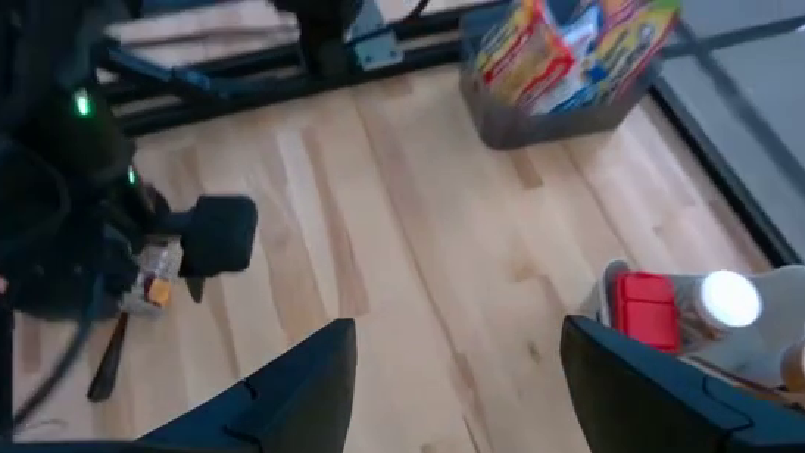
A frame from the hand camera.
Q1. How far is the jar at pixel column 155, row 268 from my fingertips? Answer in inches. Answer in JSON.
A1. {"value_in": 16.1}

